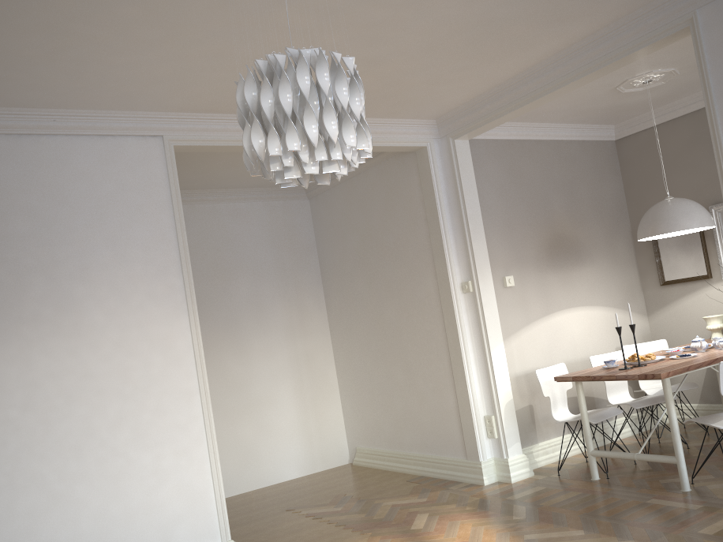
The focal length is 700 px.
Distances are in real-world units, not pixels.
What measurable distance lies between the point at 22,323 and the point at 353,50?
2312mm

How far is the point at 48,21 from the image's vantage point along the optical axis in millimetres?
2954

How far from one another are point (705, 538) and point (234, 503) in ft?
12.3

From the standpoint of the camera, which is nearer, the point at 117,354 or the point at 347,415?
the point at 117,354

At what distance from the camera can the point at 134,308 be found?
13.4 feet

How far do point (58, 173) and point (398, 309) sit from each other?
2.99 meters

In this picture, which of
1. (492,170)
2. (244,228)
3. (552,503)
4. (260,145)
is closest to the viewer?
(260,145)

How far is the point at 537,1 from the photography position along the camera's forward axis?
3.56 metres

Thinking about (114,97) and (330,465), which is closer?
(114,97)

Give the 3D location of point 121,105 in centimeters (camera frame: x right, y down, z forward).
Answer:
(-138, -95, 403)

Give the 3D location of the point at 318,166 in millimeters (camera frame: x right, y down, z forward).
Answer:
(-113, -275, 1839)

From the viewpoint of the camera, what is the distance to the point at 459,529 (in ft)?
13.9

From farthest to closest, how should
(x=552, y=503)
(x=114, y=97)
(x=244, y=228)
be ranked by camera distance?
1. (x=244, y=228)
2. (x=552, y=503)
3. (x=114, y=97)

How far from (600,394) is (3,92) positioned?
502cm

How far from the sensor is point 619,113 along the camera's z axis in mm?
6125

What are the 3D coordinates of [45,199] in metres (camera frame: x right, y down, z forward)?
(-1.77, -0.40, 3.91)

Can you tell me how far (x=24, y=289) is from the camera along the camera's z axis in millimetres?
3790

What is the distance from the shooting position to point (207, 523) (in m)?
4.11

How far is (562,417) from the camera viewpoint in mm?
5303

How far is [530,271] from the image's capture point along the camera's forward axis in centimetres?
582

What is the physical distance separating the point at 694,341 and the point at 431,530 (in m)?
2.38

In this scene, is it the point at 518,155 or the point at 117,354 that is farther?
the point at 518,155

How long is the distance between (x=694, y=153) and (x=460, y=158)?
2176 millimetres
